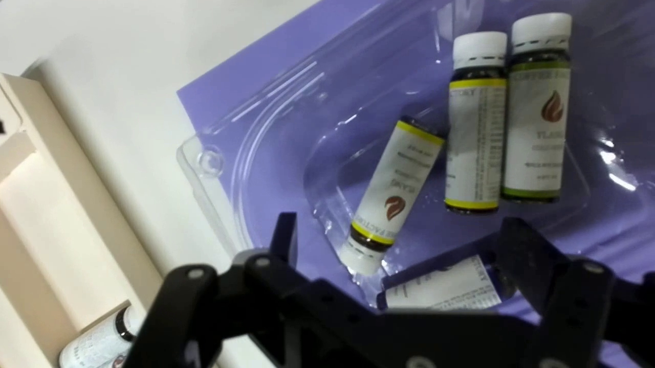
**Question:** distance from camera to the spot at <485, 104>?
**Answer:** I'd estimate 16.1 cm.

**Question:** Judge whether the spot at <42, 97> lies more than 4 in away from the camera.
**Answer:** yes

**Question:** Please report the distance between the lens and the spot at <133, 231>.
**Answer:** It's roughly 23.9 cm from the lens.

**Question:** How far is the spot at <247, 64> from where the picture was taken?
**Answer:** Roughly 20.5 cm.

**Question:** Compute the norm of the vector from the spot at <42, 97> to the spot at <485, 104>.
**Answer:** Close to 25.1 cm.

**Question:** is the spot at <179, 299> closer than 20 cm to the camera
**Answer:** yes

